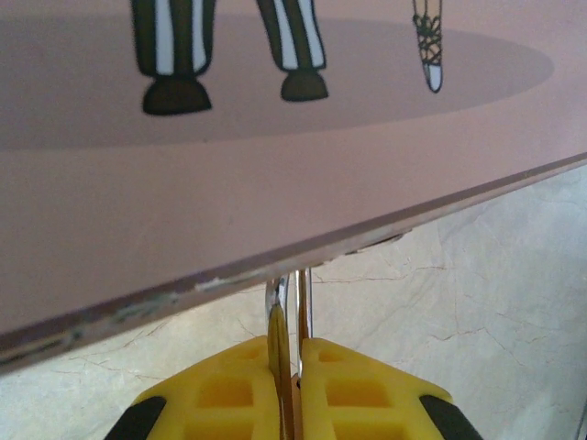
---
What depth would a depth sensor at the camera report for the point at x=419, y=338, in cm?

22.6cm

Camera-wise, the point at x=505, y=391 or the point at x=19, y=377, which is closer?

The point at x=19, y=377

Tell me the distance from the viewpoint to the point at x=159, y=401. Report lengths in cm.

6.1cm

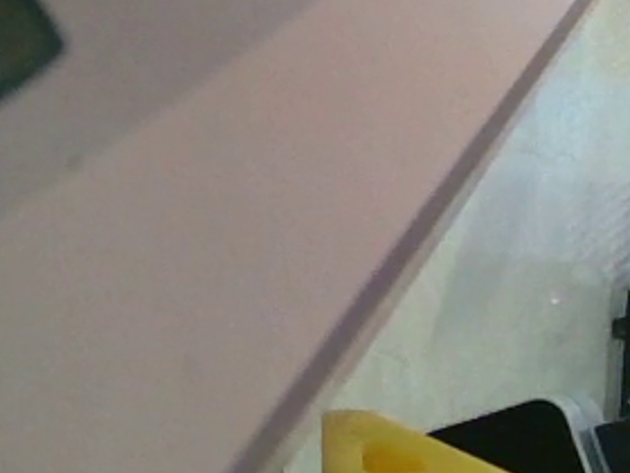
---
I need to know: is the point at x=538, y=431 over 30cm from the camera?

No

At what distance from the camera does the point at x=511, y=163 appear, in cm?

35.2cm

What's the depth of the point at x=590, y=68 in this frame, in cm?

46.5cm

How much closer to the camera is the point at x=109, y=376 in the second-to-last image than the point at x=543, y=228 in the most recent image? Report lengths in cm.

27.2cm

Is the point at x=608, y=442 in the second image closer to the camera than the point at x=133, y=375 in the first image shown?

No

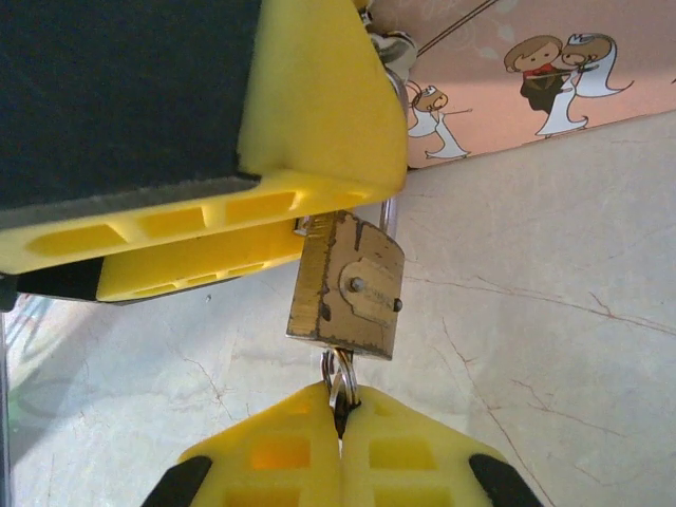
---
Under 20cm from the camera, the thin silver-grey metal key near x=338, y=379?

Yes

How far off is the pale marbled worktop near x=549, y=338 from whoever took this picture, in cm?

11.2cm

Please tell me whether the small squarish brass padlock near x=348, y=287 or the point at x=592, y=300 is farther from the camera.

The point at x=592, y=300

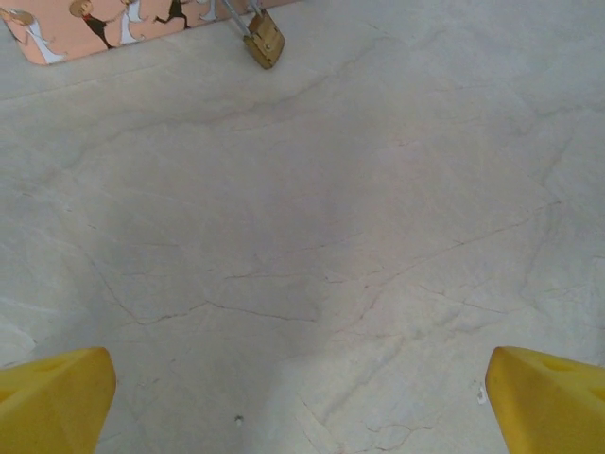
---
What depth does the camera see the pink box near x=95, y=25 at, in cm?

22.4cm

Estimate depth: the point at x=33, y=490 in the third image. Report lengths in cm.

23.6cm

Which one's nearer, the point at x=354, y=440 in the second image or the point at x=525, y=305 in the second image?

The point at x=354, y=440 in the second image

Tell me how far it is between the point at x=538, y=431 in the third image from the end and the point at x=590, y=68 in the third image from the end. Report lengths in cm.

30.7cm

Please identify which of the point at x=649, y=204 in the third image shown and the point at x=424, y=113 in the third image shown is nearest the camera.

The point at x=649, y=204 in the third image shown

